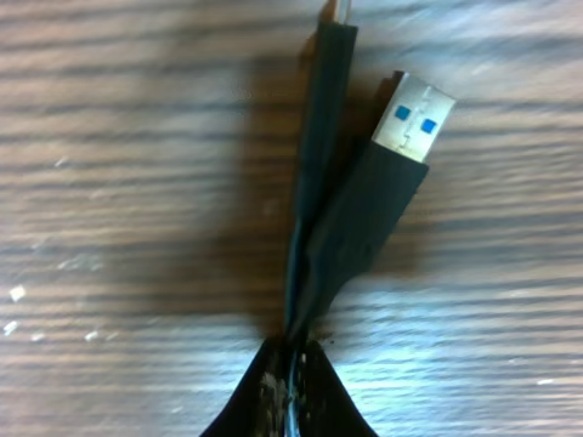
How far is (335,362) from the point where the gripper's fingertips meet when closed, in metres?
0.011

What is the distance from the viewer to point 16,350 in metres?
0.100

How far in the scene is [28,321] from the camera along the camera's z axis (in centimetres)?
9.7

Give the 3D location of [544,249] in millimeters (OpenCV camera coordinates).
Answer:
(55, 7, 84)

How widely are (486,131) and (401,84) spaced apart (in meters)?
0.020

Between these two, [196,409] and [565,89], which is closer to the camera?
[565,89]

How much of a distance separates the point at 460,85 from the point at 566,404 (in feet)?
0.276

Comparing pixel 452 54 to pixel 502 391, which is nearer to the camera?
pixel 452 54

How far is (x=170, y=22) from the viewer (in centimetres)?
7.4

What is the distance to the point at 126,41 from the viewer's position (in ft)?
0.246

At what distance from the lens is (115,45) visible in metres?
0.075

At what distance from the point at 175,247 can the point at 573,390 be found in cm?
10.3

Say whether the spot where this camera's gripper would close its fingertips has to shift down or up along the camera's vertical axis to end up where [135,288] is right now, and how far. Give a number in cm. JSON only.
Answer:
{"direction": "up", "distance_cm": 1.8}

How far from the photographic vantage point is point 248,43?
74 millimetres

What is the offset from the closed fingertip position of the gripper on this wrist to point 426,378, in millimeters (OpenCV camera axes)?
(33, 6, 1)

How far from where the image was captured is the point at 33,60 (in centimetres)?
7.7

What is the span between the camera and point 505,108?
75 millimetres

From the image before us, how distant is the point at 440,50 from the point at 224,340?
7.9 cm

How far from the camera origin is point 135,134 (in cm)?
8.1

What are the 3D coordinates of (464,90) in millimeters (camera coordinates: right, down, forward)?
(33, -25, 75)

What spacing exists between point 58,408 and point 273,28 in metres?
0.110

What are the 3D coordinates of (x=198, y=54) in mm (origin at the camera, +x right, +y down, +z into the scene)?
(-18, -31, 75)

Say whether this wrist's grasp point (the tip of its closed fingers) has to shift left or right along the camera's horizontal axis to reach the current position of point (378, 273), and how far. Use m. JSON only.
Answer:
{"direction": "right", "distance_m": 0.019}

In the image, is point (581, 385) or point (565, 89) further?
point (581, 385)

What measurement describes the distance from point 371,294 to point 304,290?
15mm
